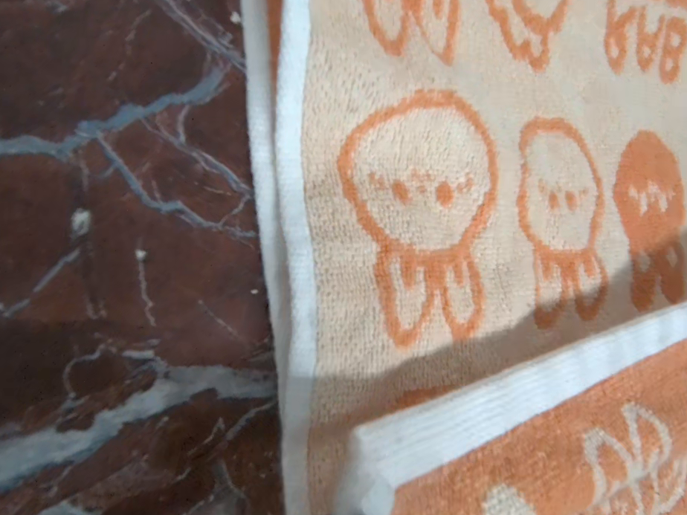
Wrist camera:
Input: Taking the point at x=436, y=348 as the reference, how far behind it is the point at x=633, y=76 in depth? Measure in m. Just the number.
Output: 0.053
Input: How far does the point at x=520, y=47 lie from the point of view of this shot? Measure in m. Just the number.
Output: 0.162
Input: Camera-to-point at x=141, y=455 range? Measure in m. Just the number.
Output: 0.108
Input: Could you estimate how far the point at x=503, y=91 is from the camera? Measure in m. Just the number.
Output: 0.158
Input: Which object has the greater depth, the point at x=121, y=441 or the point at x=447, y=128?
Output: point at x=447, y=128
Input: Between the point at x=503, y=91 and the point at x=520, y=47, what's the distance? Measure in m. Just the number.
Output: 0.017
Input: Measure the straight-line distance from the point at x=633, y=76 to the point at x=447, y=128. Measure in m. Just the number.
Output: 0.098
